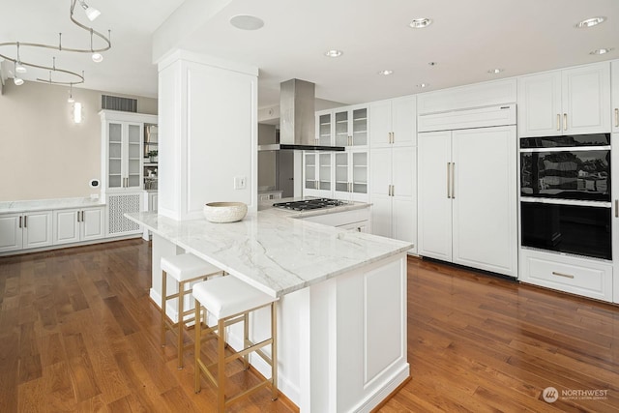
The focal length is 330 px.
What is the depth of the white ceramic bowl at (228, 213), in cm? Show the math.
Opposite edges: (203, 212), (247, 212)
Physical span ≈ 36.8 cm
Span in pixels = 247 − 203 = 44 px
Depth = focal length × physical span / span in pixels = 330 × 36.8 / 44 = 276.0 cm
